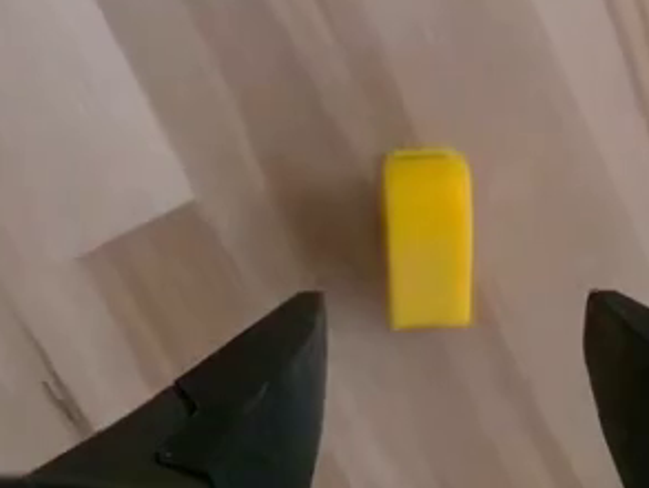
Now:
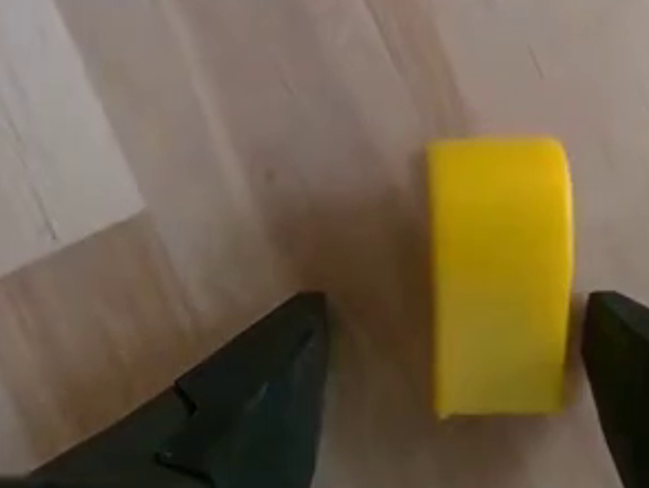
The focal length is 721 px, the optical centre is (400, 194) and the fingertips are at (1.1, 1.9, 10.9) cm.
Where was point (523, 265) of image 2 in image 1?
[443, 244]
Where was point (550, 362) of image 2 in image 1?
[464, 297]
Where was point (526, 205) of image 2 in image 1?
[443, 206]
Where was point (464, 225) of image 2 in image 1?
[404, 219]
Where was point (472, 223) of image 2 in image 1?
[409, 218]
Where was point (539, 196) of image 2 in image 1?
[452, 200]
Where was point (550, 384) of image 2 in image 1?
[465, 310]
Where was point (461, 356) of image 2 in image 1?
[406, 296]
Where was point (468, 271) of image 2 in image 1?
[408, 248]
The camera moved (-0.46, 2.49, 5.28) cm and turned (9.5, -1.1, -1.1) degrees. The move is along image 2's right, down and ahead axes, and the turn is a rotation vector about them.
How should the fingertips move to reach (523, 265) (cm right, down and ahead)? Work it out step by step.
Match in image 1: (443, 244)
Lens distortion: small
Corrected for the turn = (443, 244) rotated by (-9.5, 1.1, 1.1) degrees = (456, 368)
Shift in y = 368 - 265 = 103 px
Pixels from centre = 368 - 194 = 174 px
Depth = (focal length × move down - pixels from centre × move ahead) / shift = (721 × 2.49 - 174 × 5.28) / 103 = (1795.29 - 918.72) / 103 = 876.57 / 103 = 8.5 cm
Right of the camera = (x - centre x) × depth / focal length = (523 - 400) × 8.5 / 721 = 1.5 cm
Down from the camera = (y - centre y) × depth / focal length = (265 - 194) × 8.5 / 721 = 0.8 cm
Offset = (right, down, depth) - fingertips = (1.5, 0.8, 8.5) - (1.1, 1.9, 10.9) = (0.4, -1.1, -2.4) cm
If I closed now, would that point be between the fingertips? maybe
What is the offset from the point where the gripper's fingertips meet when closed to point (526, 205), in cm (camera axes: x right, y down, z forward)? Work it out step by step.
Match in image 1: (443, 206)
Lens distortion: small
Corrected for the turn = (443, 206) rotated by (-9.5, 1.1, 1.1) degrees = (456, 328)
Shift in y = 328 - 205 = 123 px
Pixels from centre = 328 - 194 = 134 px
Depth = (focal length × move down - pixels from centre × move ahead) / shift = (721 × 2.49 - 134 × 5.28) / 123 = (1795.29 - 707.52) / 123 = 1087.77 / 123 = 8.8 cm
Right of the camera = (x - centre x) × depth / focal length = (526 - 400) × 8.8 / 721 = 1.5 cm
Down from the camera = (y - centre y) × depth / focal length = (205 - 194) × 8.8 / 721 = 0.1 cm
Offset = (right, down, depth) - fingertips = (1.5, 0.1, 8.8) - (1.1, 1.9, 10.9) = (0.4, -1.8, -2.1) cm
If I closed now, would that point be between the fingertips? no
